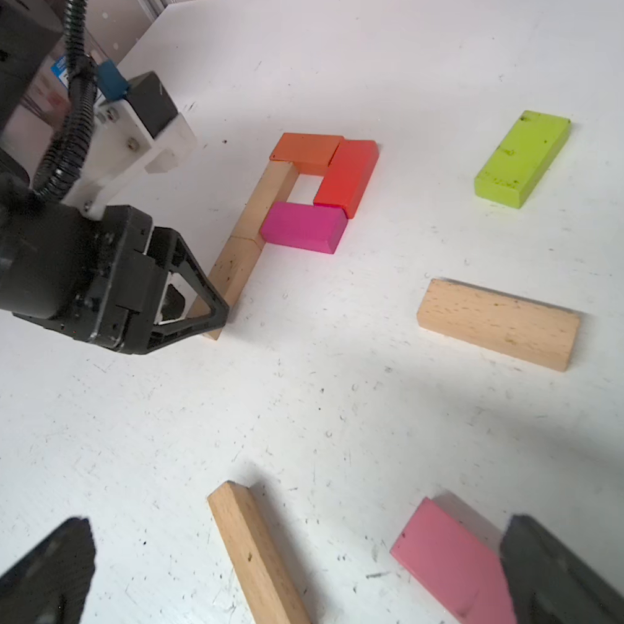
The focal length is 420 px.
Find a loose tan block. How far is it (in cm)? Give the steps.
Location: (259, 569)
Endpoints: (236, 578), (284, 559)
Size in pixels = sqrt((284 - 236)^2 + (578 - 559)^2) = 52 px
Physical size ≈ 2.5 cm
Depth = focal length * physical size / size in pixels = 420 * 2.5 / 52 = 20.2 cm
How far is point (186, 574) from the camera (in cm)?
23.1
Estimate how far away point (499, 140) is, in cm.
29.2
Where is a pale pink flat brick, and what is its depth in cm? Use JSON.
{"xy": [447, 564], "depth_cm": 17.7}
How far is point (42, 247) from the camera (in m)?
0.19
